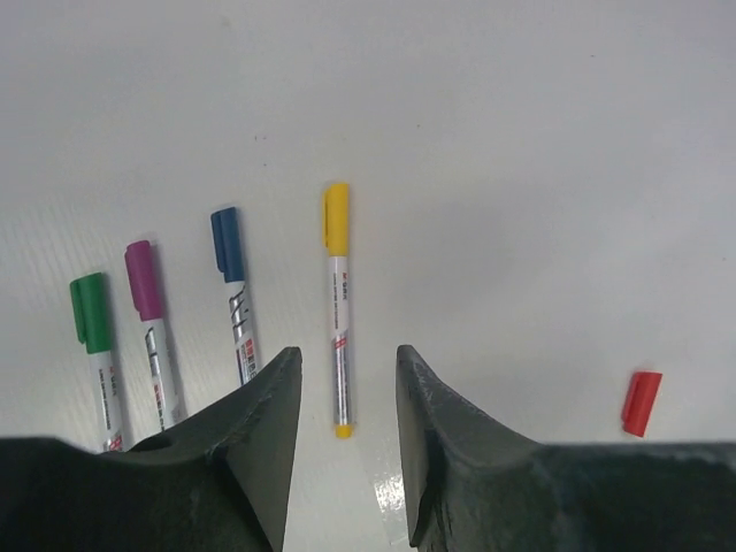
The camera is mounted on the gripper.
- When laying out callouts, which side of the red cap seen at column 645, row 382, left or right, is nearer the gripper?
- Left
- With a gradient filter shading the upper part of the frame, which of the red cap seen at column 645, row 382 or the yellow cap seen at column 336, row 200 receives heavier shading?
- The yellow cap
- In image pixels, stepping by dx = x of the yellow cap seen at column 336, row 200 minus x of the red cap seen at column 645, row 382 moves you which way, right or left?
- Left
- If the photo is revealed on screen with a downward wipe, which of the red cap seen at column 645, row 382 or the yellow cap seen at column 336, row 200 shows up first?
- The yellow cap
